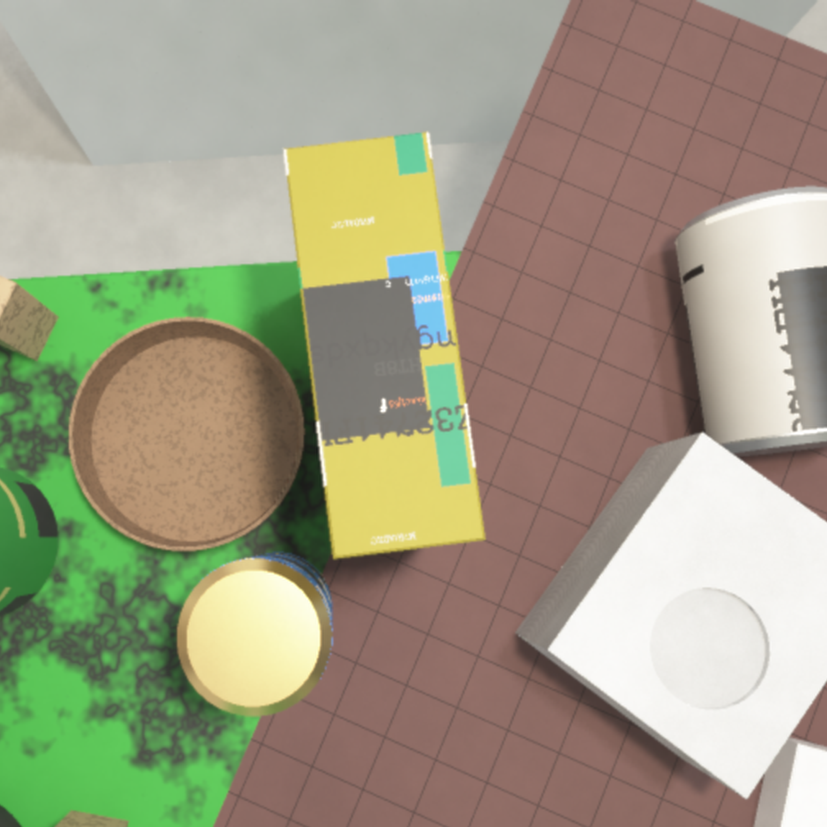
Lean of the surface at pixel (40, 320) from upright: 0 deg
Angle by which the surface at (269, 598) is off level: 0 deg
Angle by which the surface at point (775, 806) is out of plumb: 0 deg
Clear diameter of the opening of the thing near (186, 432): 11 centimetres
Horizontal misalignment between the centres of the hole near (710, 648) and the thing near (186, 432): 24 centimetres
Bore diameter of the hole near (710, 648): 5 centimetres
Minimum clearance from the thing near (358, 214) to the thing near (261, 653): 1 centimetre
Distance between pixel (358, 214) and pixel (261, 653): 15 centimetres
